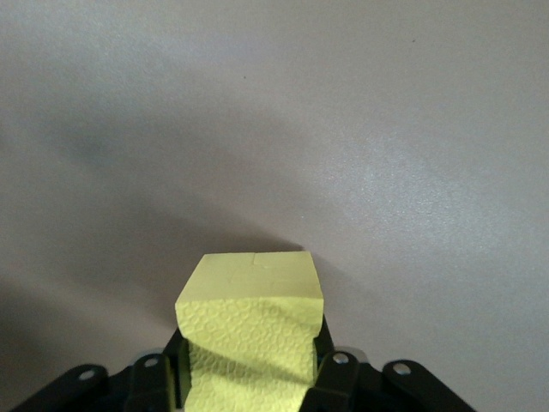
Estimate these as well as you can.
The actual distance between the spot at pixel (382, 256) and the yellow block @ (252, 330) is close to 10.0 centimeters.
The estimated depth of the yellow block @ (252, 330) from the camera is 12.6 centimeters.
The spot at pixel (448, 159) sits 18.6 centimeters from the camera.
